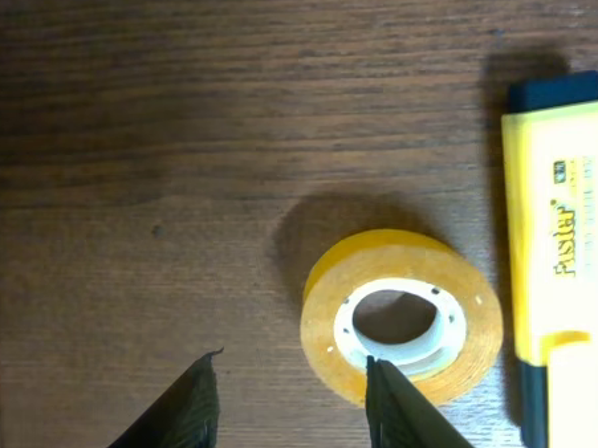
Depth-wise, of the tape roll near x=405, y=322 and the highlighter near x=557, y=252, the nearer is the highlighter.
